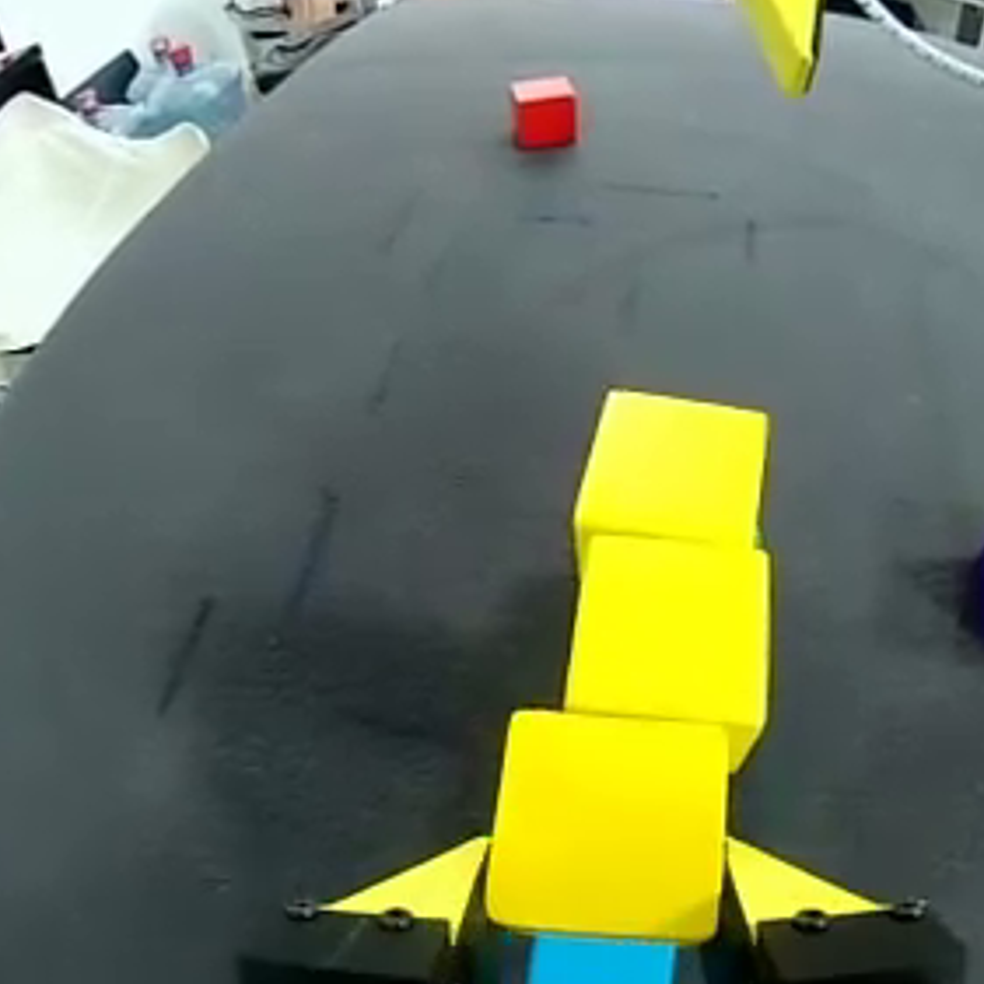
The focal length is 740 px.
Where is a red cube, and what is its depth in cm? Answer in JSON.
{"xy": [541, 99], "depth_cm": 32.3}
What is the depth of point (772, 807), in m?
0.19
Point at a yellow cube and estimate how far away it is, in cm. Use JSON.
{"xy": [611, 807], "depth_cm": 9.7}
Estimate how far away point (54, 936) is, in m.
0.16
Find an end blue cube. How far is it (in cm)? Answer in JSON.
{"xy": [572, 971], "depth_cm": 13.9}
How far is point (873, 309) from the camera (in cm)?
28.1
